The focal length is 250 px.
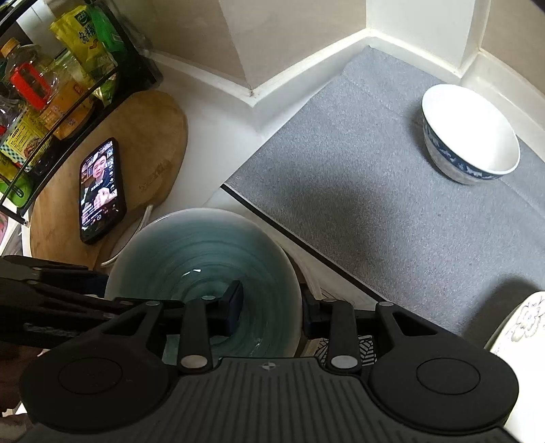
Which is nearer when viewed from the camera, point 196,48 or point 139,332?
point 139,332

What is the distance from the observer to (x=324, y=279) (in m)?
0.209

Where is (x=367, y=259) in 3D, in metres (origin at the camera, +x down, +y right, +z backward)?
(0.028, 0.085, -0.207)

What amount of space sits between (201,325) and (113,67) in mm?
478

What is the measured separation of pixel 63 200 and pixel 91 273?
25.2cm

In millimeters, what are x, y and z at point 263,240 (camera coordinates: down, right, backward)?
(7, -2, -134)

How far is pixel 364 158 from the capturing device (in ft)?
0.802

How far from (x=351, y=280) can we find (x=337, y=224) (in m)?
0.052

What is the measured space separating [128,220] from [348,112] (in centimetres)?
28.5

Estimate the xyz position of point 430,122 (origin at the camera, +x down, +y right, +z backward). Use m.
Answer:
(-0.094, 0.146, -0.181)

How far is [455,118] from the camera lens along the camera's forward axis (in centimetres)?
19.1

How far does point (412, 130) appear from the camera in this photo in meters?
0.246

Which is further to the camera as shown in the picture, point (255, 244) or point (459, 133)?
point (459, 133)

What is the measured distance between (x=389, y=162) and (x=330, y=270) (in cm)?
12.9

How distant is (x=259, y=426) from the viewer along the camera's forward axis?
37 mm

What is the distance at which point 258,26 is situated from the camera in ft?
0.609

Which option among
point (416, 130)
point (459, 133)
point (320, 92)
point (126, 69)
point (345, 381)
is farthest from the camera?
point (126, 69)

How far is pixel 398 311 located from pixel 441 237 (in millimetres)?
163

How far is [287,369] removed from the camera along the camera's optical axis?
0.054 m

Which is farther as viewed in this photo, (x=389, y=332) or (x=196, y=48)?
(x=196, y=48)

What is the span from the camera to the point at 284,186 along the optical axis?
0.810 ft

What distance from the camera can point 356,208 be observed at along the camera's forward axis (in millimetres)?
227

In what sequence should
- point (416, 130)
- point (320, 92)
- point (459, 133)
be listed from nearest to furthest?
1. point (459, 133)
2. point (416, 130)
3. point (320, 92)
